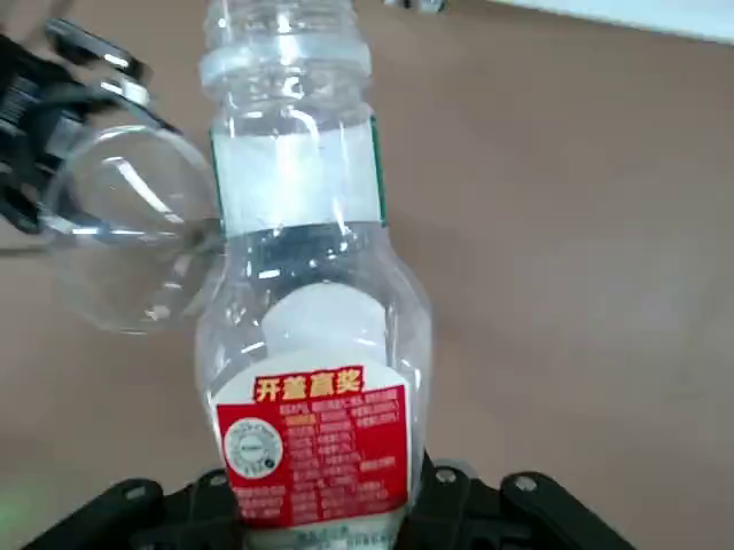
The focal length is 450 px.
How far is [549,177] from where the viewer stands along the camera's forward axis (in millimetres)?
559

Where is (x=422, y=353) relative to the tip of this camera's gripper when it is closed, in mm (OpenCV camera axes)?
(58, 15, 249)

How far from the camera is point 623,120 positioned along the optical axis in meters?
0.547

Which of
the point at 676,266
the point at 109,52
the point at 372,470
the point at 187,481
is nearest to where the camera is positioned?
the point at 372,470

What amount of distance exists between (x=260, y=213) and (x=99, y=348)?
69.2cm

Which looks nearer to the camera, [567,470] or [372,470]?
[372,470]

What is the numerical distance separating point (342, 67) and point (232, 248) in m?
0.047

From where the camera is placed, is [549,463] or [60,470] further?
[60,470]

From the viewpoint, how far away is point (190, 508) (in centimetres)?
9.6

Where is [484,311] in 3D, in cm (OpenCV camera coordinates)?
(14.8, 4.4, 56.6)

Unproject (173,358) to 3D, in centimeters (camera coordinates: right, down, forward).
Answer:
(-28.2, 11.8, 64.0)

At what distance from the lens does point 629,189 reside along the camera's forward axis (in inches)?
21.33

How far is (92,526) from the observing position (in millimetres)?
87

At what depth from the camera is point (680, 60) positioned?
53.7cm

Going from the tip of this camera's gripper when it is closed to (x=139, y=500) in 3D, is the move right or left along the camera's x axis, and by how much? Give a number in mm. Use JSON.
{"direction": "left", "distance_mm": 40}

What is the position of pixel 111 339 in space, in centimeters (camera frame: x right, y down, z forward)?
(-38.4, 9.4, 65.9)

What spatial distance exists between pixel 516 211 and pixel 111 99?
0.450 meters

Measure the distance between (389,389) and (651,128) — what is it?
1.977 ft

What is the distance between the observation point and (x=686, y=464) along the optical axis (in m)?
0.518

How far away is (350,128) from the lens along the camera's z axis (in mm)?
100

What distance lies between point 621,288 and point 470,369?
0.208m

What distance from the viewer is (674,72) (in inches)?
21.18

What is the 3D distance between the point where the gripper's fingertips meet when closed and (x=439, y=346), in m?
0.432

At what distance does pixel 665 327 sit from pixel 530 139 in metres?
0.282

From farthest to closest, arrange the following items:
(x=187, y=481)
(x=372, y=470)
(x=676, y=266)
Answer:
1. (x=187, y=481)
2. (x=676, y=266)
3. (x=372, y=470)

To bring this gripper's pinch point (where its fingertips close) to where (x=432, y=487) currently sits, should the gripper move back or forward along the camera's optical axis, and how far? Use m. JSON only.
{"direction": "back", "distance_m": 0.055}

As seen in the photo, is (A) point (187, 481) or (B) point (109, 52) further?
(A) point (187, 481)
